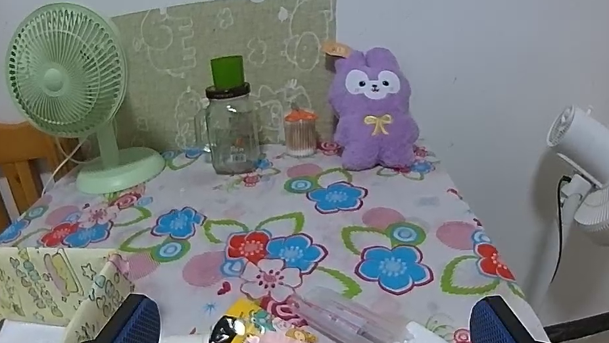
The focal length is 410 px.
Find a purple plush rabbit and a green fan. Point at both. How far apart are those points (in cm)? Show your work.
Purple plush rabbit: at (377, 130), depth ≈ 62.3 cm
Green fan: at (66, 61), depth ≈ 48.3 cm
Difference across the image ≈ 46.1 cm
Depth difference = 62.3 - 48.3 = 14.0 cm
Distance = √(difference across the image² + depth difference²) = √(46.1² + 14.0²) = 48.2 cm
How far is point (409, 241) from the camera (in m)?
0.458
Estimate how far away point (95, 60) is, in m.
0.498
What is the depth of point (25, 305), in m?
0.309
